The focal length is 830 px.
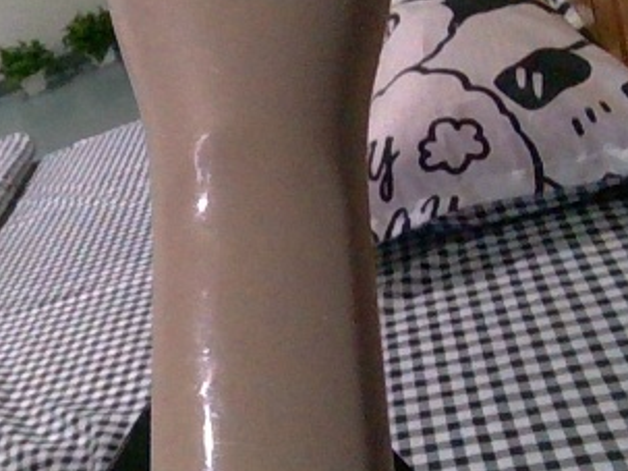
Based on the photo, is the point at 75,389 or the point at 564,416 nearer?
the point at 564,416

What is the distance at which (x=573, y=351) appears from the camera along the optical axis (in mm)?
737

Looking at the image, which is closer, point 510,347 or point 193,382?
point 193,382

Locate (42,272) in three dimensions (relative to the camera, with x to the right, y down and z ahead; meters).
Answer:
(-0.425, 0.058, 1.251)

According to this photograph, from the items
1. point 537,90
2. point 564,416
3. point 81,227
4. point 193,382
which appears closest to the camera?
point 193,382

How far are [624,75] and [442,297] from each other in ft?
0.910

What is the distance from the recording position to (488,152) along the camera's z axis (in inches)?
34.28

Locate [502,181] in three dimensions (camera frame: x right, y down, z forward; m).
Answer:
(0.187, -0.054, 0.878)

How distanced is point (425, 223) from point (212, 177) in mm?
826

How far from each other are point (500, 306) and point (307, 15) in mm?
759

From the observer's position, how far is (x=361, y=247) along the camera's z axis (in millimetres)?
83

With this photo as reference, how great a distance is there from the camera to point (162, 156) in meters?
0.086

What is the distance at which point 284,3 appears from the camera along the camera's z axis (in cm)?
8.8

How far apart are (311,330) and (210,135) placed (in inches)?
0.89

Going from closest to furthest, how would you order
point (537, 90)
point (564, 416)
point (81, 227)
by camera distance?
point (564, 416)
point (537, 90)
point (81, 227)

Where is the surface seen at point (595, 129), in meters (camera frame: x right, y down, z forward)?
(0.266, -0.101, 0.845)

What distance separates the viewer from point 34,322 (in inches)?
44.02

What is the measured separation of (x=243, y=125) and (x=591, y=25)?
1.059 m

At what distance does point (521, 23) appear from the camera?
945 mm

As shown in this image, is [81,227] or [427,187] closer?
[427,187]

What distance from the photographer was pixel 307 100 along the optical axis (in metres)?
0.086

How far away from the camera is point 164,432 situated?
0.075 m
